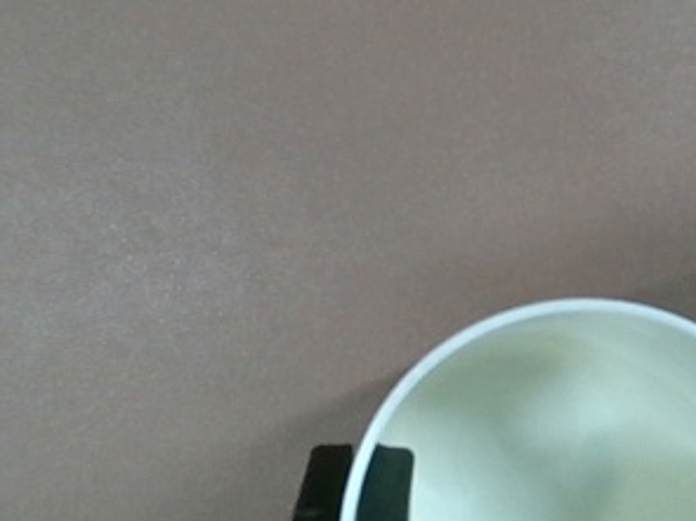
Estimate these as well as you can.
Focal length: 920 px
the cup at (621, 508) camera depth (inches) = 7.8
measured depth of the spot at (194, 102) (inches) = 8.7
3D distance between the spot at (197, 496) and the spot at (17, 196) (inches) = 3.3
